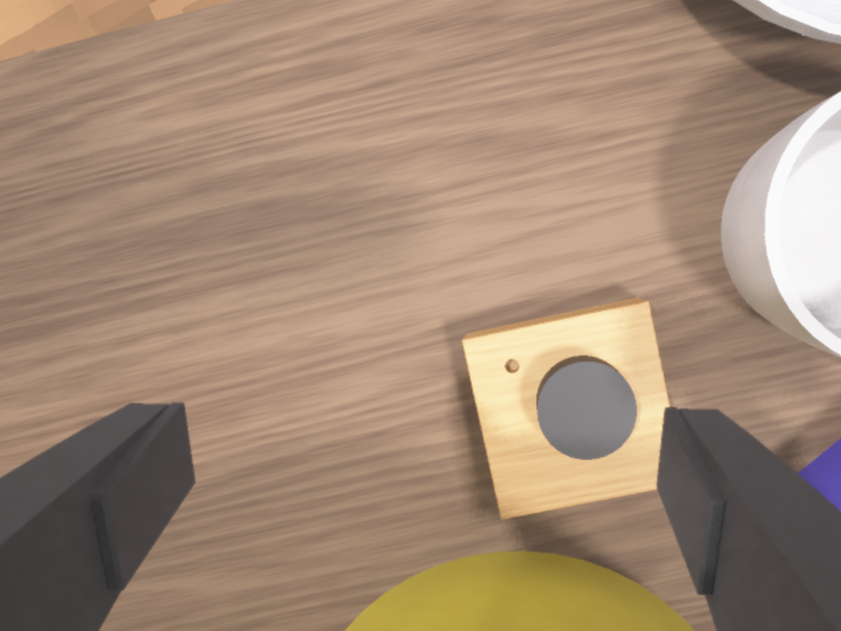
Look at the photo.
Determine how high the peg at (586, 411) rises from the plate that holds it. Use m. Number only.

0.017

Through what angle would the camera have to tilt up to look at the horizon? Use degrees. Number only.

81

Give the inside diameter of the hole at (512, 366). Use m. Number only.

0.006

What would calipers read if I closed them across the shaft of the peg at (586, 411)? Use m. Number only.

0.036

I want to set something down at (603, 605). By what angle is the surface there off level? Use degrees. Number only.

84

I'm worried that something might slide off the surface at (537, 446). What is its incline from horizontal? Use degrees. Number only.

0

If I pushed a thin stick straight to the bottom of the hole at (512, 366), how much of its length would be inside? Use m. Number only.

0.009

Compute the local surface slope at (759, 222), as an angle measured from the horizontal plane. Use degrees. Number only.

90

